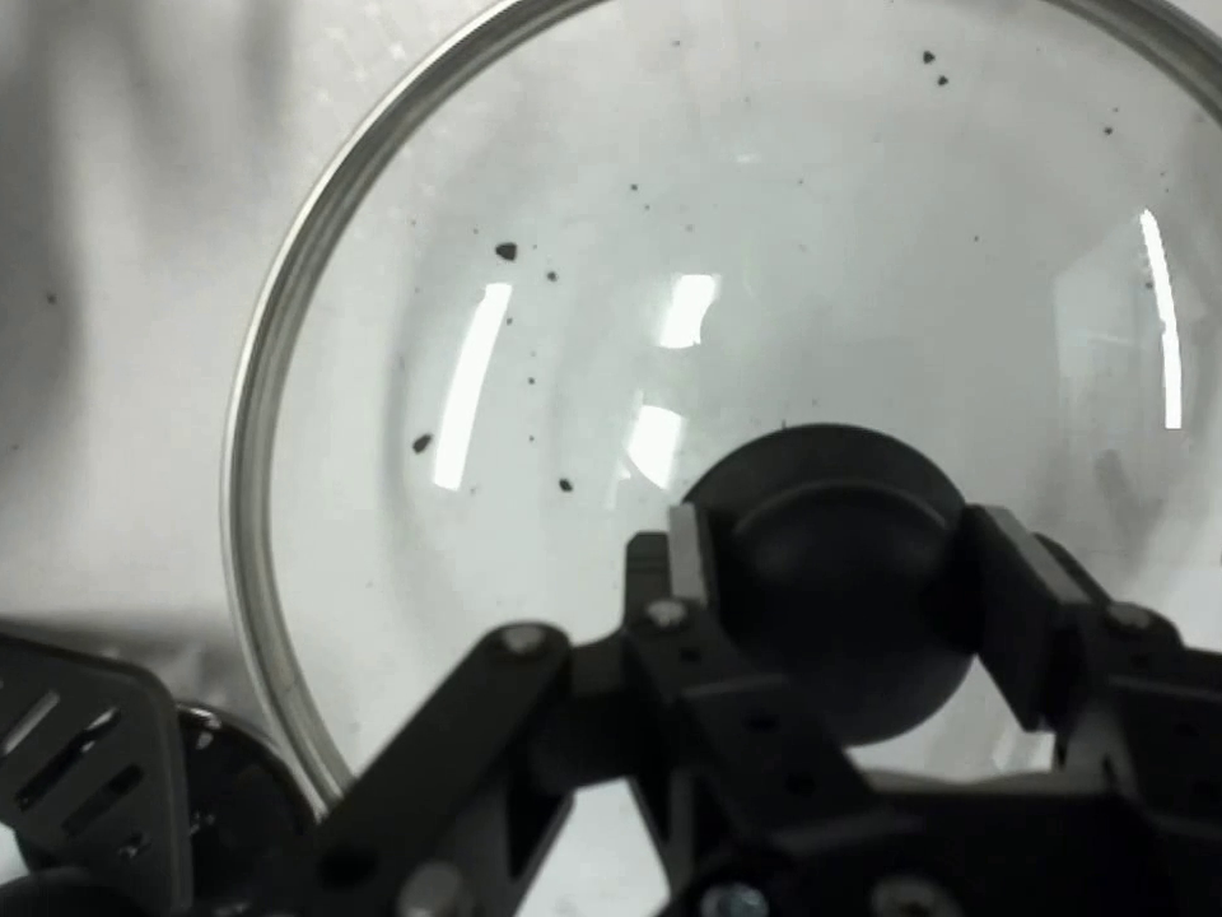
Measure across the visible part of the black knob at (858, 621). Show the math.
Actual size ≈ 5.6 cm
Edge pixels: (804, 426), (890, 736)
Size in the image = √((890 − 804)² + (736 − 426)²) = 322 px
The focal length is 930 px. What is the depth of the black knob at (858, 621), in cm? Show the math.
Depth = focal length × actual size / size in the image = 930 × 5.6 / 322 = 16.2 cm
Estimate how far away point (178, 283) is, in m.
0.264
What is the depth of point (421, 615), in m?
0.297
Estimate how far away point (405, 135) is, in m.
0.195
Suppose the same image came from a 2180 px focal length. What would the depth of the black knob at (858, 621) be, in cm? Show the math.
Depth = focal length × actual size / size in the image = 2180 × 5.6 / 322 = 37.9 cm
